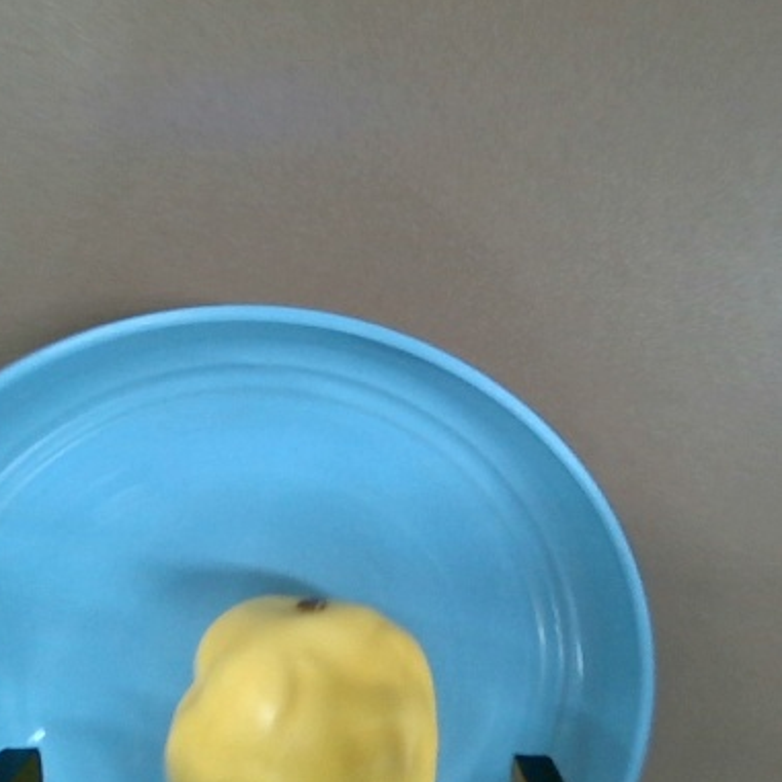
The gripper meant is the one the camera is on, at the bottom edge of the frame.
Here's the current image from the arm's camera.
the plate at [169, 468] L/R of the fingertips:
left
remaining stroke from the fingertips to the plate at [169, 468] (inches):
1.2
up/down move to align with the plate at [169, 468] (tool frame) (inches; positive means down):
-2.4
